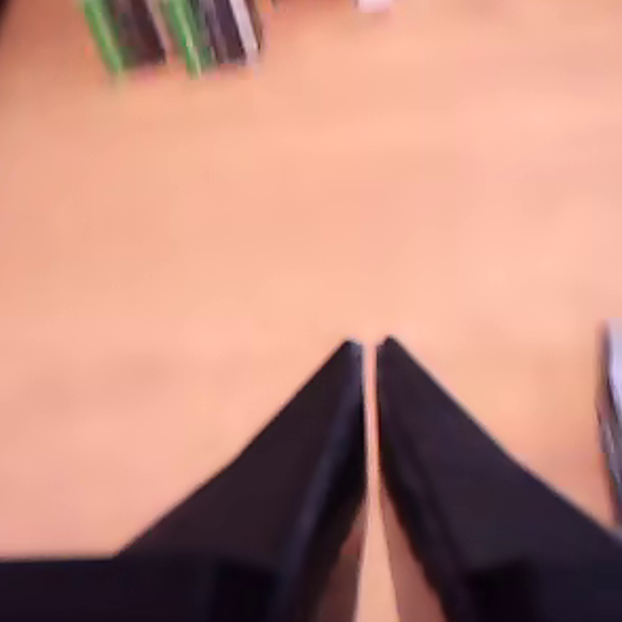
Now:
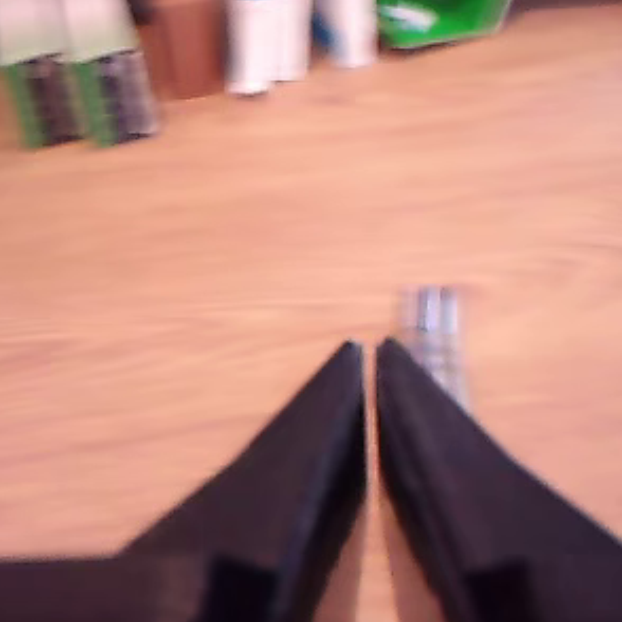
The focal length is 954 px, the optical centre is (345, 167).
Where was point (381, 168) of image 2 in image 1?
[536, 115]
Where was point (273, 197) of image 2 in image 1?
[404, 157]
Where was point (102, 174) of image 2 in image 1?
[199, 117]
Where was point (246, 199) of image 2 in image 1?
[371, 159]
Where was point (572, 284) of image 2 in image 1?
out of view
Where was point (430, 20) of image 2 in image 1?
out of view
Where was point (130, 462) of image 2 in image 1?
hidden
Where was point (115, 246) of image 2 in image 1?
[220, 224]
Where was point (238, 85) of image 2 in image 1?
out of view
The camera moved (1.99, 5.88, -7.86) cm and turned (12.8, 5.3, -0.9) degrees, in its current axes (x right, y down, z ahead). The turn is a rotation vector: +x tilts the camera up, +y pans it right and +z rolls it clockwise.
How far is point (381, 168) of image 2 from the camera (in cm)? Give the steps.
In image 1: (536, 115)
Lens distortion: small
With the camera's turn undone = (536, 115) rotated by (-12.8, -5.3, 0.9) degrees = (446, 331)
Parallax in y = 331 − 168 = 163 px
Pixels from centre = 331 − 167 = 164 px
Depth = (focal length × move down − pixels from centre × move ahead) / parallax = (954 × 5.88 − 164 × (-7.86)) / 163 = (5609.52 − (-1289.04)) / 163 = 6898.56 / 163 = 42.3 cm
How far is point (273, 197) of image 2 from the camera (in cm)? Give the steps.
In image 1: (404, 157)
Lens distortion: small
With the camera's turn undone = (404, 157) rotated by (-12.8, -5.3, 0.9) degrees = (314, 374)
Parallax in y = 374 − 197 = 177 px
Pixels from centre = 374 − 167 = 207 px
Depth = (focal length × move down − pixels from centre × move ahead) / parallax = (954 × 5.88 − 207 × (-7.86)) / 177 = (5609.52 − (-1627.02)) / 177 = 7236.54 / 177 = 40.9 cm
